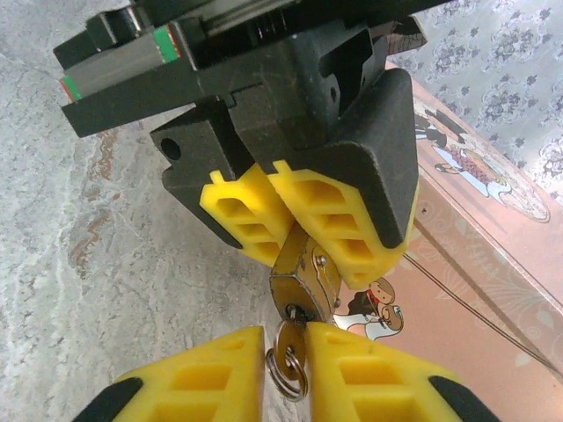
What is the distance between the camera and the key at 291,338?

~9.1 cm.

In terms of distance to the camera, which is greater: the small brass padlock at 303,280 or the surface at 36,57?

The surface at 36,57.

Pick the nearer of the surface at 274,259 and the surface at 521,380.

The surface at 274,259.

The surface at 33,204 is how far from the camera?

~13.9 cm.

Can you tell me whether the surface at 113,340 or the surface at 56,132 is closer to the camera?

The surface at 113,340.

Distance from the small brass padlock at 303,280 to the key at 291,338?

~1.7 cm.

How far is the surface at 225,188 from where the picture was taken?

~8.8 cm.

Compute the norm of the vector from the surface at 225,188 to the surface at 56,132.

~13.0 cm.

